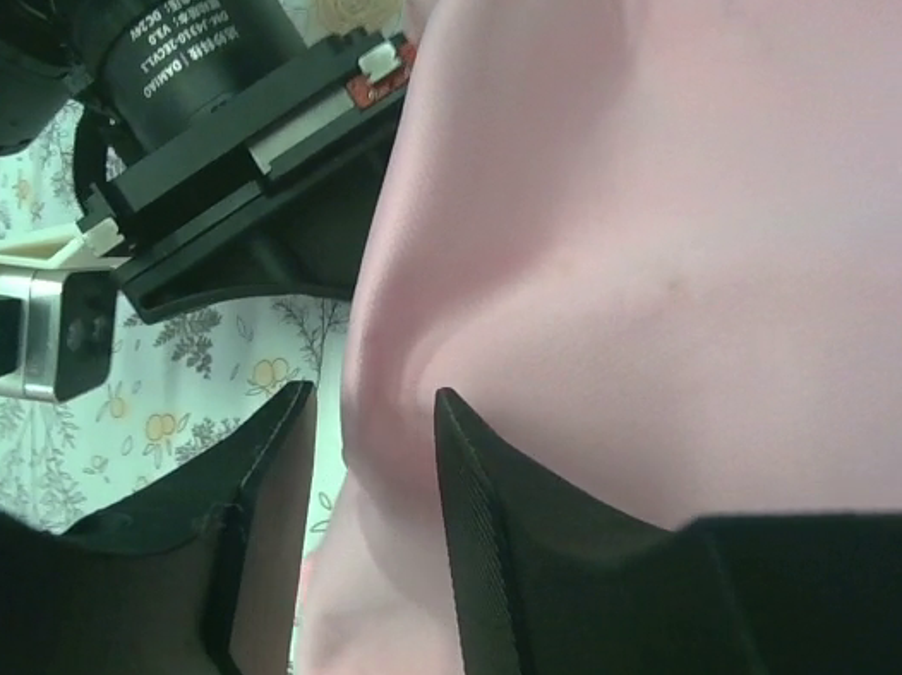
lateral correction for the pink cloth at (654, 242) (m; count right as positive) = 0.08
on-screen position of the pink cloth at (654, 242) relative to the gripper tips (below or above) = above
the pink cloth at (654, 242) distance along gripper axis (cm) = 6
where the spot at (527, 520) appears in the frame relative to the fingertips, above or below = below
